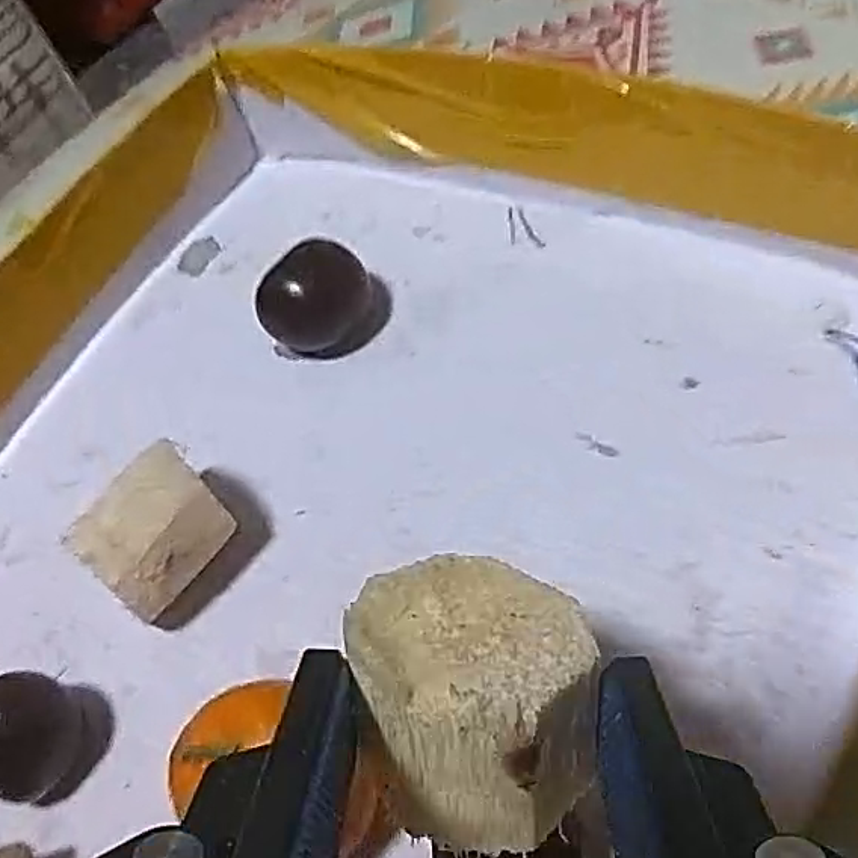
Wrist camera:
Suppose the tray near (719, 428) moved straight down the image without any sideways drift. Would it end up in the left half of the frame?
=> no
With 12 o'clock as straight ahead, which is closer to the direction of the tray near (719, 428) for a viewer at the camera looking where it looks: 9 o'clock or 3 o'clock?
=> 3 o'clock
